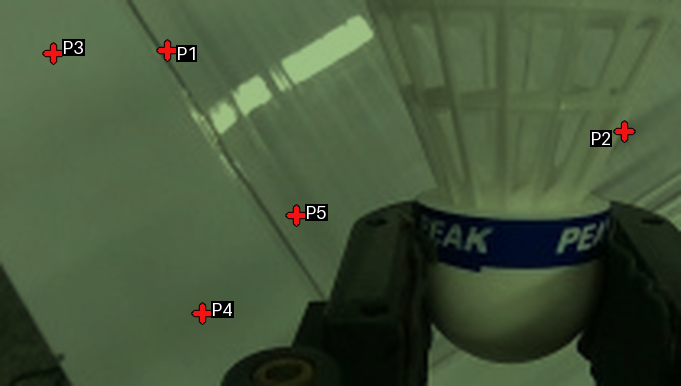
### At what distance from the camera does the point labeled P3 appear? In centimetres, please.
about 27.2 cm

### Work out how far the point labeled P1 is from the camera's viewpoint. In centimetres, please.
about 26.8 cm

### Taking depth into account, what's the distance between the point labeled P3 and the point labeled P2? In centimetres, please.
about 20.7 cm

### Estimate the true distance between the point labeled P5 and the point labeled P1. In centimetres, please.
about 7.6 cm

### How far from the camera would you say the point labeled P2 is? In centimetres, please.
about 24.4 cm

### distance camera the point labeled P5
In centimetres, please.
about 25.6 cm

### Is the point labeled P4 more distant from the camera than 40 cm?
no

